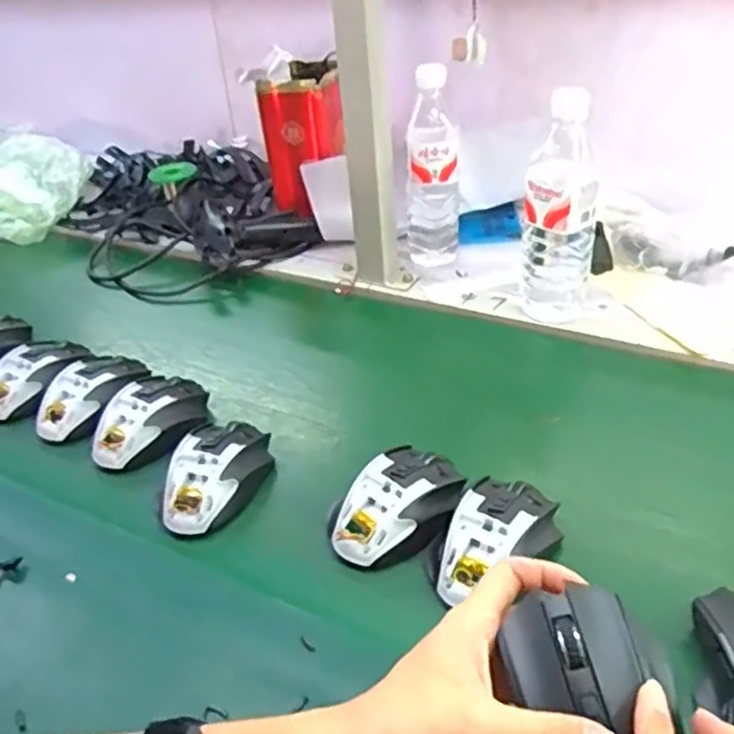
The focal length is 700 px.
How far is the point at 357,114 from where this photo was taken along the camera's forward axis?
723 millimetres

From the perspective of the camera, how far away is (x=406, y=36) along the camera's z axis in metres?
0.874

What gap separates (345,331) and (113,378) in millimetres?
273

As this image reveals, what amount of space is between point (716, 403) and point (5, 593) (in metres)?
0.615

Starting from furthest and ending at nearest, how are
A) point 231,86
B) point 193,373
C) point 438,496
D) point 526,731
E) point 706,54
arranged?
point 231,86, point 706,54, point 193,373, point 438,496, point 526,731

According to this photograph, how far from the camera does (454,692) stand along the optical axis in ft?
0.918

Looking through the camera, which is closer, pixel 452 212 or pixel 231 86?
pixel 452 212

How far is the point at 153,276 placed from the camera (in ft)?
2.970

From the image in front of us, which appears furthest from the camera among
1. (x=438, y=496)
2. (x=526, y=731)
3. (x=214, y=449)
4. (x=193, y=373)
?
(x=193, y=373)

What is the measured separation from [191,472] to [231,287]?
14.59 inches

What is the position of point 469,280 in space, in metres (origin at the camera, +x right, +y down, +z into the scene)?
(0.121, -0.102, 0.823)

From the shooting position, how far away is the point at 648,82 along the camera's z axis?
834 millimetres

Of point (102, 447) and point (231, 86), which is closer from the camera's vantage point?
point (102, 447)

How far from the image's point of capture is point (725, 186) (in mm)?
853

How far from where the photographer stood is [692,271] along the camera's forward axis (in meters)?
0.785

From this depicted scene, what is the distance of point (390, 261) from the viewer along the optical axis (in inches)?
32.73

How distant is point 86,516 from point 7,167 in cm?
69.7

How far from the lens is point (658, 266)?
79.5cm

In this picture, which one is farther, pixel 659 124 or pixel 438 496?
pixel 659 124

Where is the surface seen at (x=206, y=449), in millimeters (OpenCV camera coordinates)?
(-130, 67, 566)

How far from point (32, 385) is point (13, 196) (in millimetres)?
481

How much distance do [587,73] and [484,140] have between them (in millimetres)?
147

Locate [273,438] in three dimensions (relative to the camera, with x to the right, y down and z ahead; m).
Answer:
(-0.083, 0.064, 0.623)
